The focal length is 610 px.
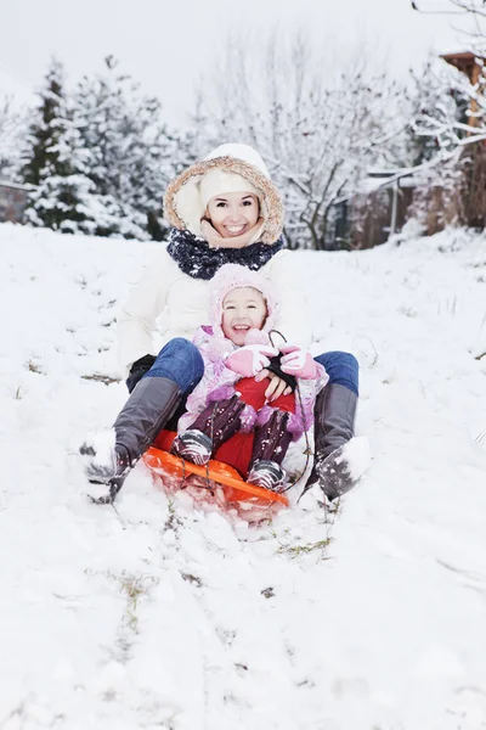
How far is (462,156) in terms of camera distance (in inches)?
392

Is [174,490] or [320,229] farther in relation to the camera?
[320,229]

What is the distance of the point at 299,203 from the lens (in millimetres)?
20234

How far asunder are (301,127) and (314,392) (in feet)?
60.4

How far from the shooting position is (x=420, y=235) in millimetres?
12422

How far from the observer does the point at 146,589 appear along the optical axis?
1.51 meters

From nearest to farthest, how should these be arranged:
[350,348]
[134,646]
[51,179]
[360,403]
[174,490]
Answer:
[134,646] → [174,490] → [360,403] → [350,348] → [51,179]

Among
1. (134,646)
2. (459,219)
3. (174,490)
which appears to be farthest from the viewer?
(459,219)

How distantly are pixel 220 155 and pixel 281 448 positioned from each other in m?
1.41

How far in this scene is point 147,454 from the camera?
216 centimetres

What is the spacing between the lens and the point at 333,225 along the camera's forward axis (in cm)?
2170

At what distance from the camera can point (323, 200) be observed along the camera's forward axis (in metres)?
18.2

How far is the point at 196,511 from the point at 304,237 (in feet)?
68.8

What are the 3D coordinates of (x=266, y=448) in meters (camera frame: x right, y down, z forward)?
(0.09, 0.31, 2.26)

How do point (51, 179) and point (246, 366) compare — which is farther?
point (51, 179)

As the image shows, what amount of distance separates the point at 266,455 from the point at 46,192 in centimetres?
1728

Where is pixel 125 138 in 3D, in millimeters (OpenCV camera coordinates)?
(-3703, -7156, 19219)

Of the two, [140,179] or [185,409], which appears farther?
[140,179]

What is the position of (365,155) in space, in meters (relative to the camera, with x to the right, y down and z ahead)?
(3.85, -6.60, 19.17)

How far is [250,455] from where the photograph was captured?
92.0 inches

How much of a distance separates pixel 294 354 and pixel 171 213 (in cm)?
109

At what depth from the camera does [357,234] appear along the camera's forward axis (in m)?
18.3

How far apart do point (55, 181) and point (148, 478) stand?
1696 cm
